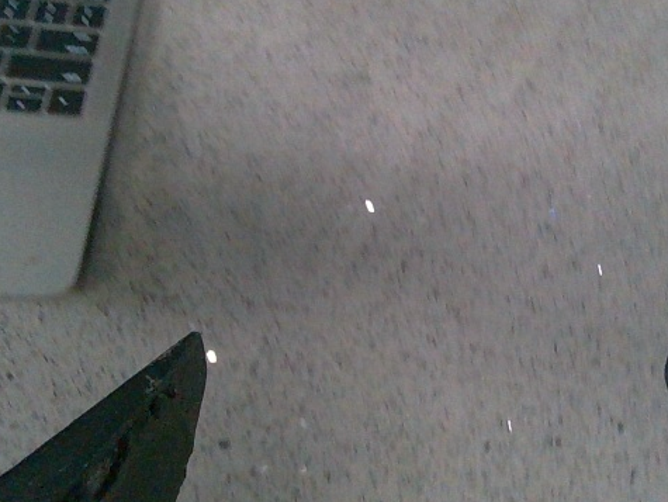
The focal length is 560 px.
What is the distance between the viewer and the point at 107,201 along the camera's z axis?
277mm

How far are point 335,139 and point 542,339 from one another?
151 mm

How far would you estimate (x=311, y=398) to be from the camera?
0.832ft

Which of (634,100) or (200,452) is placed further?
(634,100)

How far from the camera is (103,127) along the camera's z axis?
11.13 inches

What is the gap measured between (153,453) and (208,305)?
183 millimetres

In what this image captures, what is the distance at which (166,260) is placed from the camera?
0.884ft

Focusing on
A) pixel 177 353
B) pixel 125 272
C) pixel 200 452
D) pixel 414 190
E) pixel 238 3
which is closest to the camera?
pixel 177 353

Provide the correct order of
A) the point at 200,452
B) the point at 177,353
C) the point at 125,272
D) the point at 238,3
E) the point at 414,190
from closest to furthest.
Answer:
the point at 177,353, the point at 200,452, the point at 125,272, the point at 414,190, the point at 238,3

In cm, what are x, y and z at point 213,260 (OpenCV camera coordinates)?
(-5.7, 0.4, 27.2)

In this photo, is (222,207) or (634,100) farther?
(634,100)

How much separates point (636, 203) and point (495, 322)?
0.399 feet

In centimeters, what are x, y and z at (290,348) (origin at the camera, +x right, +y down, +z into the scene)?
(-1.9, 4.4, 26.1)

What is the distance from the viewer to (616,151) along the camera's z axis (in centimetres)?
32.6

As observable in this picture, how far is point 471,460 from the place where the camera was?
25.1 cm

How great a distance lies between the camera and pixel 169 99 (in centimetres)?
30.4

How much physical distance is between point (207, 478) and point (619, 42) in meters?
0.361

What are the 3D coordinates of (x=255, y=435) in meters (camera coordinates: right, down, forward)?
(-0.033, 0.078, 0.246)

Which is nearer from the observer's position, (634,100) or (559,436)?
(559,436)

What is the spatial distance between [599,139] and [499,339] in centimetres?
14.8

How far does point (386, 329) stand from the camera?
26.8 centimetres

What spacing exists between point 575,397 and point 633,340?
47mm

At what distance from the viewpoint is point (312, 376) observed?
0.843ft
